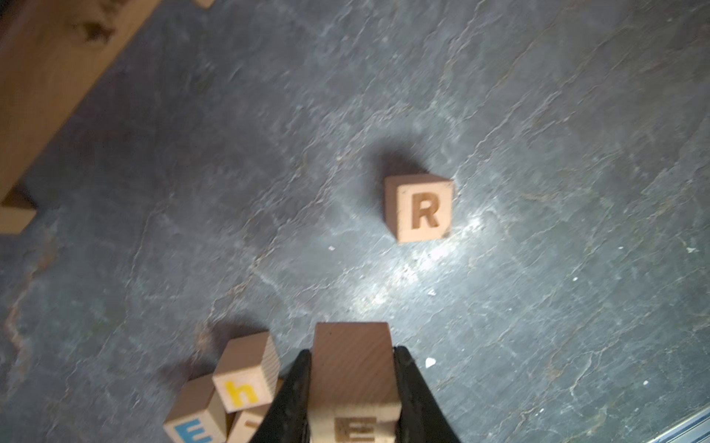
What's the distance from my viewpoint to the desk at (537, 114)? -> 15.2 cm
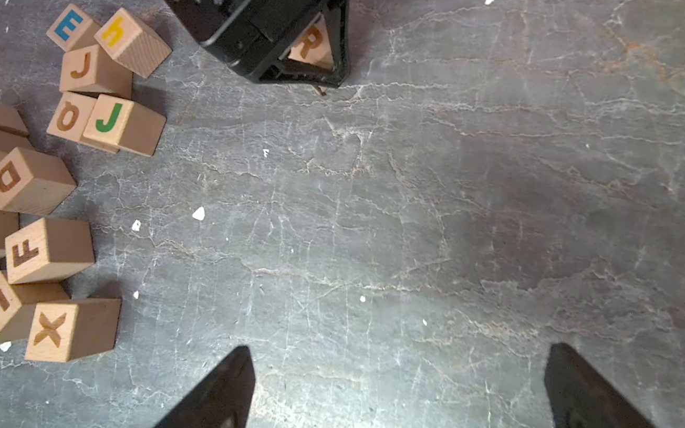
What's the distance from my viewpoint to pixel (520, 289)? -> 19.2 cm
